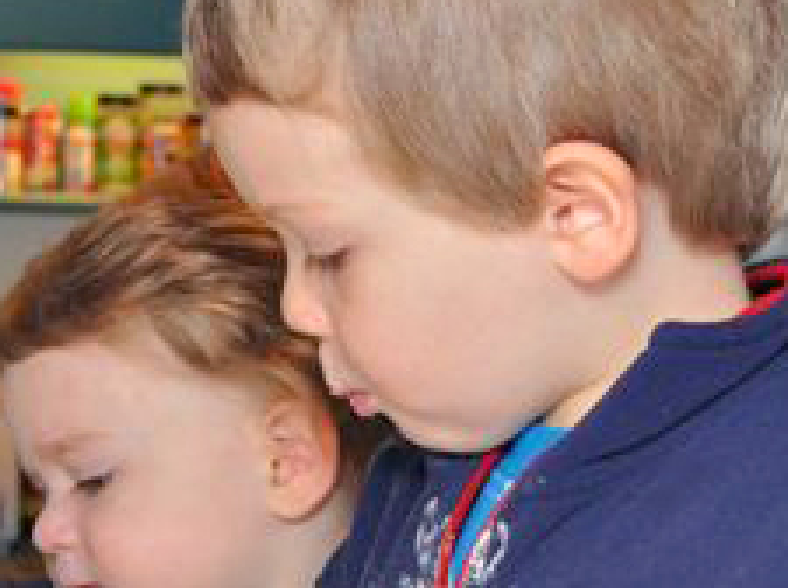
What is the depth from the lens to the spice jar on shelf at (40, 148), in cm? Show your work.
Edge pixels: (44, 103), (39, 194)
Actual span across the line of sight ~ 13.4 cm
Span in the image = sqrt((44 - 39)**2 + (194 - 103)**2) = 91 px
Focal length ~ 2850 px
Distance from the camera = focal length * actual span / span in the image = 2850 * 13.4 / 91 = 419.7 cm
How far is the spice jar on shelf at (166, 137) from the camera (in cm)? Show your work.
Edge pixels: (150, 85), (151, 177)
Actual span across the line of sight ~ 13.4 cm
Span in the image = sqrt((151 - 150)**2 + (177 - 85)**2) = 92 px
Distance from the camera = focal length * actual span / span in the image = 2850 * 13.4 / 92 = 415.1 cm
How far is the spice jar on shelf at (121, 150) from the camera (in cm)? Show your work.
Edge pixels: (118, 95), (118, 193)
Actual span across the line of sight ~ 14.3 cm
Span in the image = 193 - 95 = 98 px
Distance from the camera = focal length * actual span / span in the image = 2850 * 14.3 / 98 = 415.9 cm
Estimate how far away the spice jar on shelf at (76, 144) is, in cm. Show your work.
Edge pixels: (80, 99), (78, 199)
Actual span across the line of sight ~ 14.6 cm
Span in the image = sqrt((80 - 78)**2 + (199 - 99)**2) = 100 px
Distance from the camera = focal length * actual span / span in the image = 2850 * 14.6 / 100 = 416.1 cm
